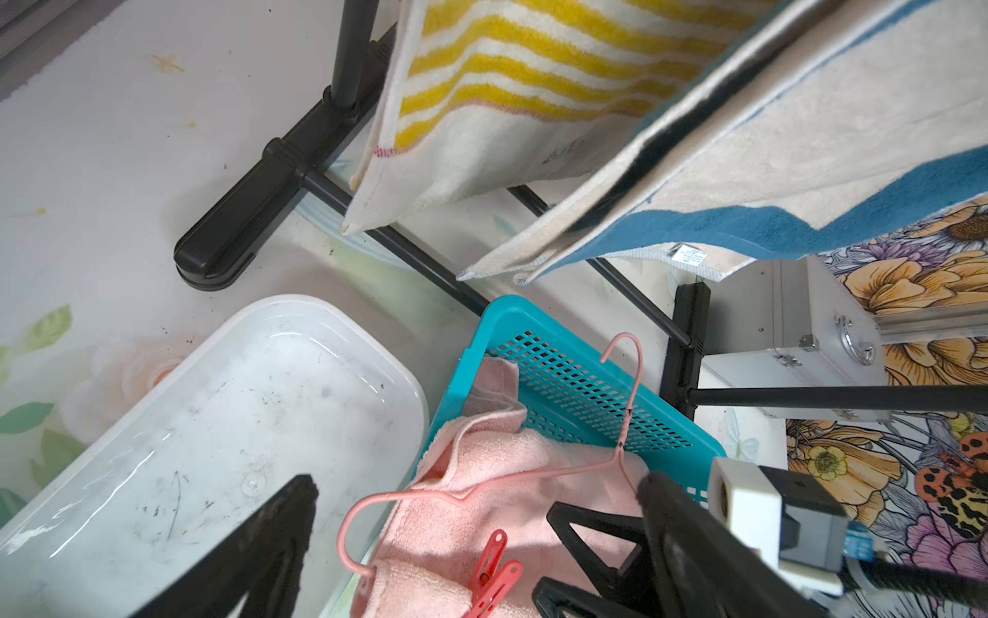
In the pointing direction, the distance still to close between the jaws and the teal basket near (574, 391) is 22.8 centimetres.
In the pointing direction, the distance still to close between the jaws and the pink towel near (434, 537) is 7.0 centimetres.
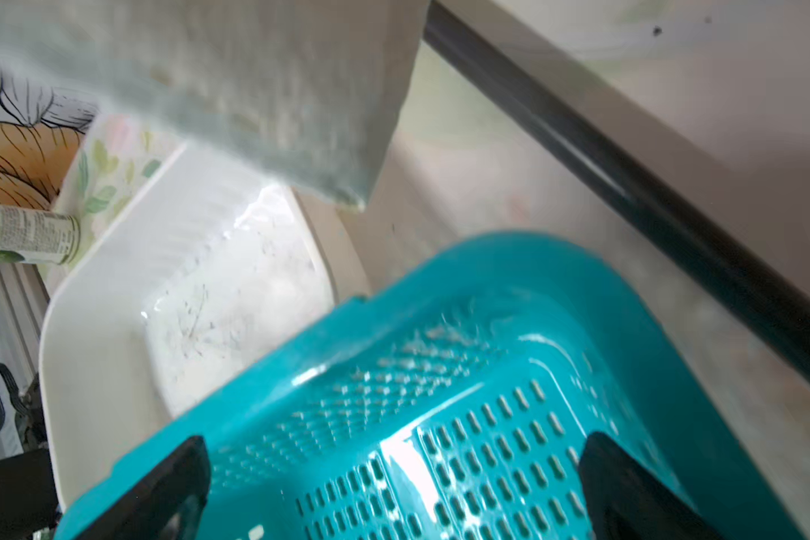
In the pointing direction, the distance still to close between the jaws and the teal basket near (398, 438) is 8.2 centimetres.
